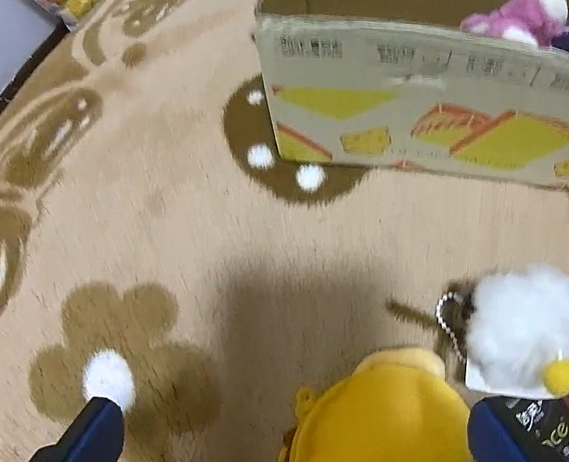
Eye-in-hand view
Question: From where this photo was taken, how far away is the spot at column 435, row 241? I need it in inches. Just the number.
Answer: 8.7

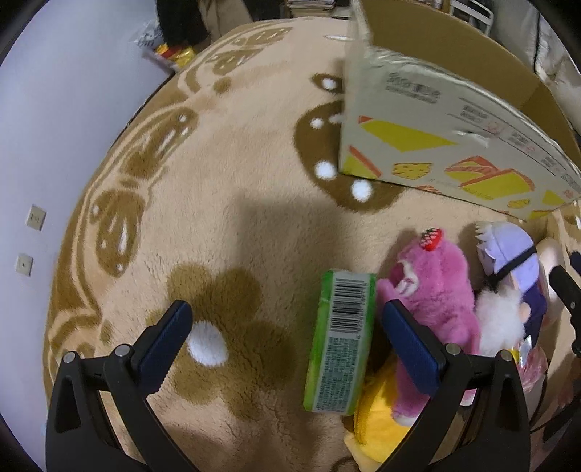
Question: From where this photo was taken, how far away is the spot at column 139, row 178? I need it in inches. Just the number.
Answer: 7.6

